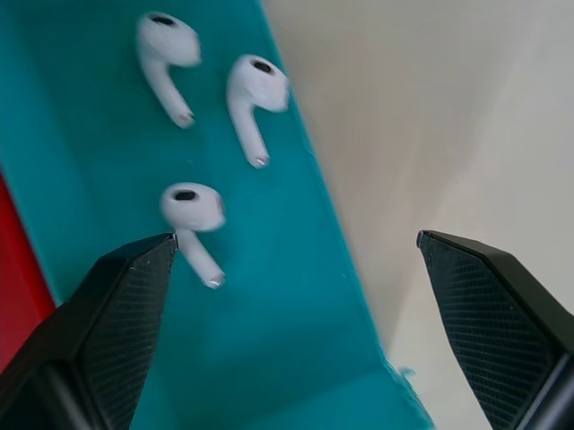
- Which lies at a shorter distance from the camera: point 158,54 or point 497,275?
- point 497,275
- Quick check: how far is point 205,276 from point 184,68? A rough figure will do. Say it as you would aloud.
- ninety-five millimetres
- camera to point 403,199 distance pls
A rough figure will do. Say it as you would aloud.
- one hundred seventy-five millimetres
- I'd like the distance from the camera to point 205,276. A rough figure will do. Say it as you would aloud.
- one hundred fifty-two millimetres
- Need depth of point 186,63 from the camera. A rough figure will do. Say it as you would aloud.
- one hundred fifty-six millimetres
- Any idea how far point 497,275 is from point 270,121? A rough figure will do. Say it as you would aloud.
- one hundred twenty-two millimetres
- Estimate the camera's range to point 184,68. A rough figure will do. Say it as you would aloud.
- one hundred sixty-one millimetres
